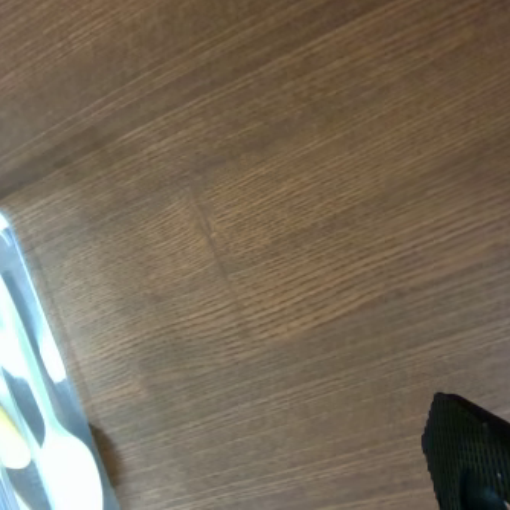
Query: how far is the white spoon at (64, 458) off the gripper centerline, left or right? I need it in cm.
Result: Left: 7.4 centimetres
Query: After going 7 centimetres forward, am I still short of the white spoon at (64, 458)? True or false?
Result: True
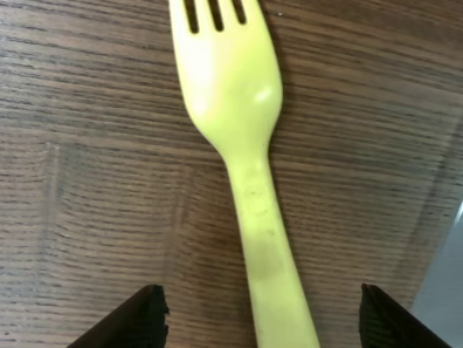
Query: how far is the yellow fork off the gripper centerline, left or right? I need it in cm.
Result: Left: 1.0 centimetres
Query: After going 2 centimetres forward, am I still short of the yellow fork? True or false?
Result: True
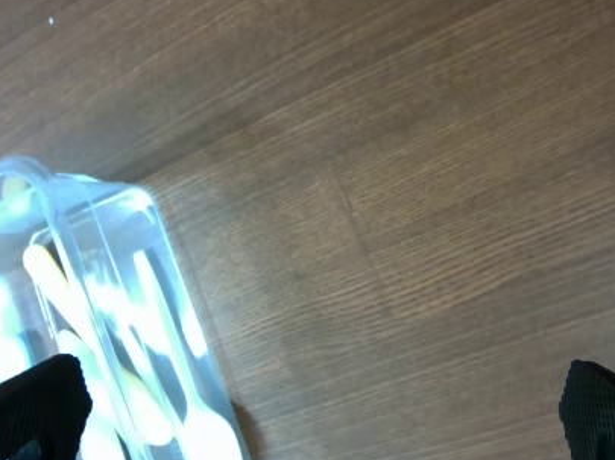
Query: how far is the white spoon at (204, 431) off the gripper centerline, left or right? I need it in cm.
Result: Left: 7.4 centimetres
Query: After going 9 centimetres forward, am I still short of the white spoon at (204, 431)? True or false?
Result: True
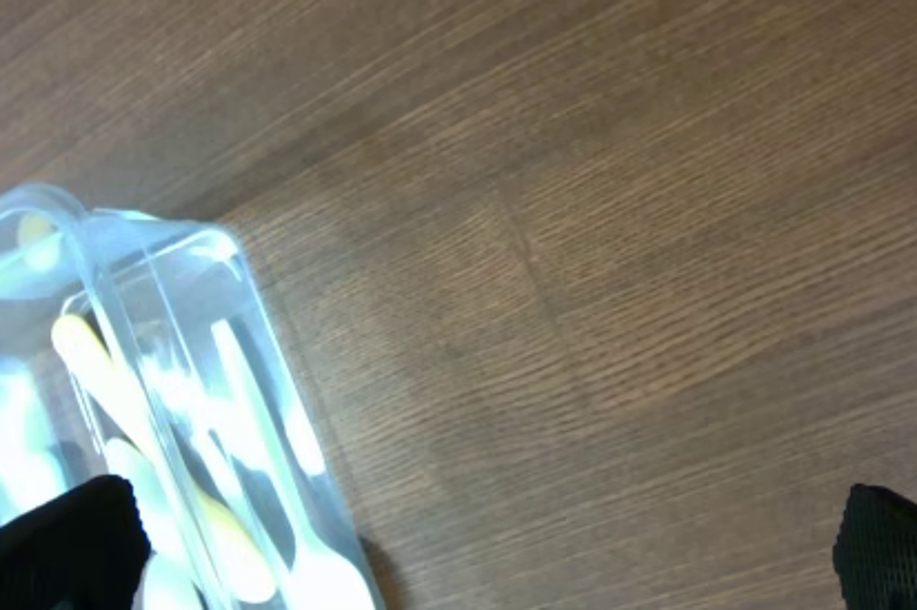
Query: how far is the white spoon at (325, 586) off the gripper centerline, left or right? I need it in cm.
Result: Left: 6.9 centimetres
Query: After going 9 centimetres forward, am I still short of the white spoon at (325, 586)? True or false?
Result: True
